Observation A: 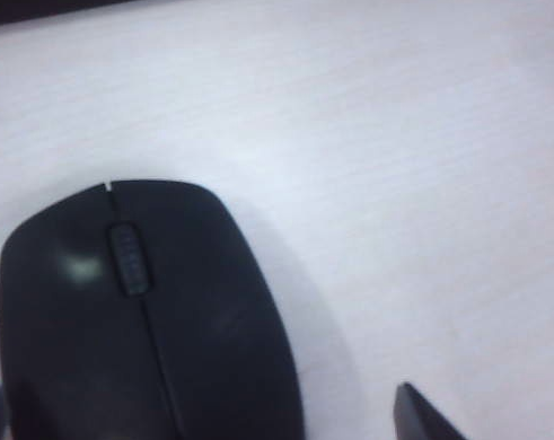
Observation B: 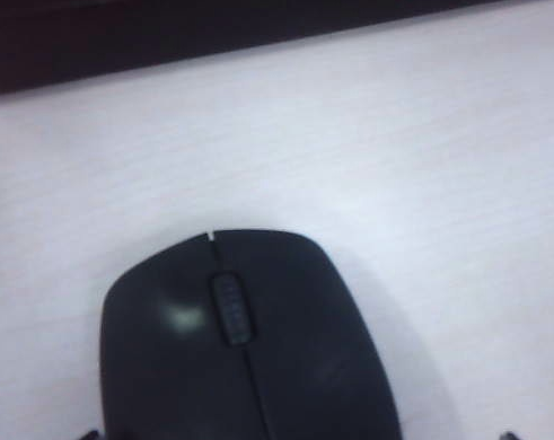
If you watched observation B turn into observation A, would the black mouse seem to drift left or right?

Left

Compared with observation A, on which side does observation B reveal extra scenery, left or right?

Left

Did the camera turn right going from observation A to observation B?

No

